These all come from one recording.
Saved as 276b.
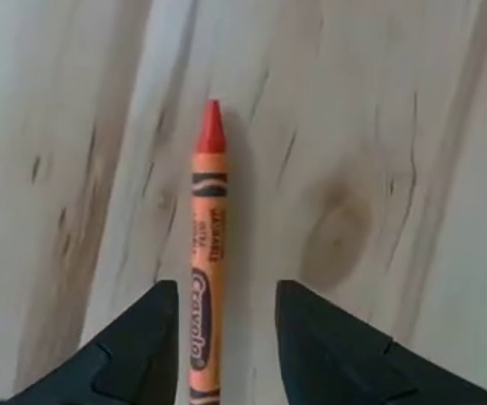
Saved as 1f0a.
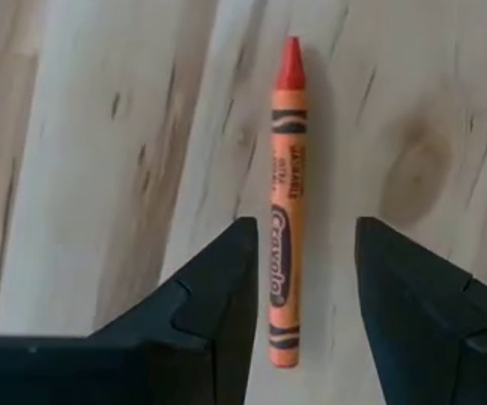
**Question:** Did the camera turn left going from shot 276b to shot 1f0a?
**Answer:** yes

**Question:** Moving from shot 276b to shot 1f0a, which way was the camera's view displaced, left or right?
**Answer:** left

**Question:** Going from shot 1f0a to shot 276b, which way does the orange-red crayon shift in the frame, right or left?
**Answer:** left

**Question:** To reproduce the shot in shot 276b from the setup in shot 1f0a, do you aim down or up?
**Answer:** up

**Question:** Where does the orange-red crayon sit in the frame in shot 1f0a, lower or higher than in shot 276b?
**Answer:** higher

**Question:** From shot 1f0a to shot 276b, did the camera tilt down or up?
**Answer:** up

